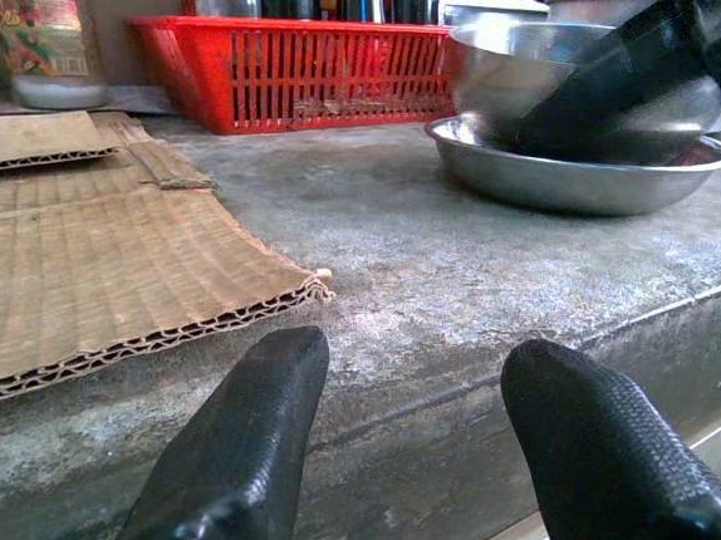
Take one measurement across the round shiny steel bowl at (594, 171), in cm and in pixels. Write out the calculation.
Physical size ≈ 12.9 cm
Endpoints: (442, 159), (705, 180)
Apparent size = √((705 − 442)² + (180 − 159)²) = 264 px
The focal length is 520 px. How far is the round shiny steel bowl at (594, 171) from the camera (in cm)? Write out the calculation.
Depth = focal length × physical size / apparent size = 520 × 12.9 / 264 = 25.4 cm
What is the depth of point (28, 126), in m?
0.332
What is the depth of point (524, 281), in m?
0.190
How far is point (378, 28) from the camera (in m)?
0.419
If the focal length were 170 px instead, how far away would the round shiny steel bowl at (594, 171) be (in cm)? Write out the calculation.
Depth = focal length × physical size / apparent size = 170 × 12.9 / 264 = 8.3 cm
